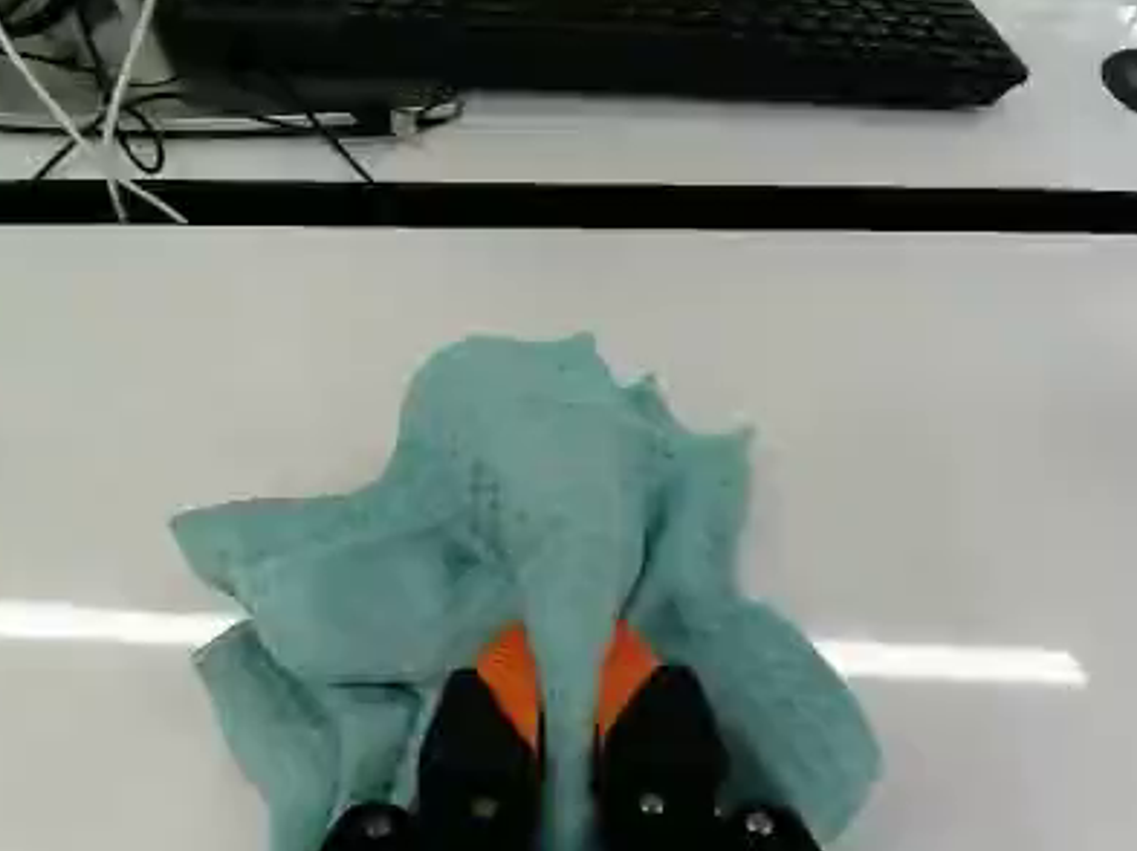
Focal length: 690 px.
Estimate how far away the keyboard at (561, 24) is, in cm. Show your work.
True size ~ 43.3 cm
Edges: (172, 7), (1005, 44)
Apparent size = sqrt((1005 - 172)**2 + (44 - 7)**2) = 834 px
Depth = focal length * true size / apparent size = 690 * 43.3 / 834 = 35.8 cm
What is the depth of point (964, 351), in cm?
28.8
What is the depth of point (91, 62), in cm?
34.5
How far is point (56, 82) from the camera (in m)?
0.36
